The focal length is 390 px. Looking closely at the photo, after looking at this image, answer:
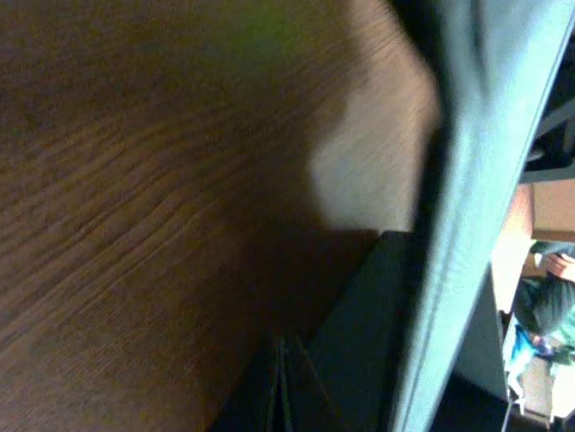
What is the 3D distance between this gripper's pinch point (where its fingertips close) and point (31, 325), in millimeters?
90

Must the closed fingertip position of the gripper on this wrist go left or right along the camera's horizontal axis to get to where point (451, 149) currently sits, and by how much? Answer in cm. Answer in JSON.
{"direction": "right", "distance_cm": 5.7}

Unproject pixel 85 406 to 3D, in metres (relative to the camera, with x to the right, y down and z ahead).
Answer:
(-0.075, 0.070, 0.142)

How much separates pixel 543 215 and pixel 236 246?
0.90 meters

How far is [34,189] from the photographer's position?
12.7cm

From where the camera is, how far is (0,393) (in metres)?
0.12

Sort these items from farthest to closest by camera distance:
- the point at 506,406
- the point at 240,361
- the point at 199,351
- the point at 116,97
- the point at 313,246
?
the point at 506,406
the point at 313,246
the point at 240,361
the point at 199,351
the point at 116,97

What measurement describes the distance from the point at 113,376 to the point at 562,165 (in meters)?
0.26

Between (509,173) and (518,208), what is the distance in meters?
0.67

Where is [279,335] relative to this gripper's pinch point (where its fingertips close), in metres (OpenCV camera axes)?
(-0.002, 0.034, 0.127)

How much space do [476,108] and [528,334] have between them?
2.58 metres

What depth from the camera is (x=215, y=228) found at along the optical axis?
0.18 meters

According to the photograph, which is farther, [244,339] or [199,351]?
[244,339]

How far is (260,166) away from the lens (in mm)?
205

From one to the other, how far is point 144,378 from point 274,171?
119mm

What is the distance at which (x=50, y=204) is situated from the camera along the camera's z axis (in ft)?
0.43

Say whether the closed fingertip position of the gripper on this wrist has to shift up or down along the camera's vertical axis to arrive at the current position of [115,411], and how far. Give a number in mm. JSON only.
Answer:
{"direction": "down", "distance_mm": 43}

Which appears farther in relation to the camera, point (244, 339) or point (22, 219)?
point (244, 339)

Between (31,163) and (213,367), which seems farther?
(213,367)

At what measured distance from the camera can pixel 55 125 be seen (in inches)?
5.15

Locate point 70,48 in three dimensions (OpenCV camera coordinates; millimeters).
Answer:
(-76, -58, 133)

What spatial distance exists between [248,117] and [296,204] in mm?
59

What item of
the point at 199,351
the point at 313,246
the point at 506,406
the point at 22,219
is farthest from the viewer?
the point at 506,406

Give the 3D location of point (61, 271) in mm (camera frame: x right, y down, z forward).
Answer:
(-79, 20, 135)

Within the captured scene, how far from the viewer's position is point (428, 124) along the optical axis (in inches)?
14.69

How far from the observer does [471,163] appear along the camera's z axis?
0.441 feet

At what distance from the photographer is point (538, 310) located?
211.9 cm
